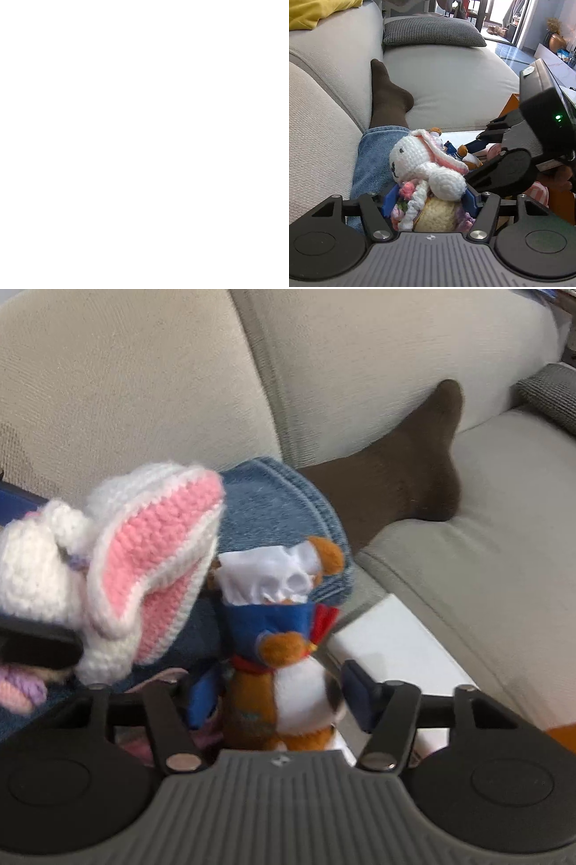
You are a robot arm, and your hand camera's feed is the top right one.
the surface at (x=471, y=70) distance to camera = 575 millimeters
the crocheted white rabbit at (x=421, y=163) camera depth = 139 millimeters
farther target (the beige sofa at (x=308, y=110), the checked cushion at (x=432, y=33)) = The checked cushion
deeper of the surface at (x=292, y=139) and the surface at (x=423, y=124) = The surface at (x=423, y=124)
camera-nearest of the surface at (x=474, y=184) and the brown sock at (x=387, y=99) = The surface at (x=474, y=184)
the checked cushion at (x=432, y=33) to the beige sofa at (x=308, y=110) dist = 668 millimeters
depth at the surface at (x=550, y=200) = 231 millimeters
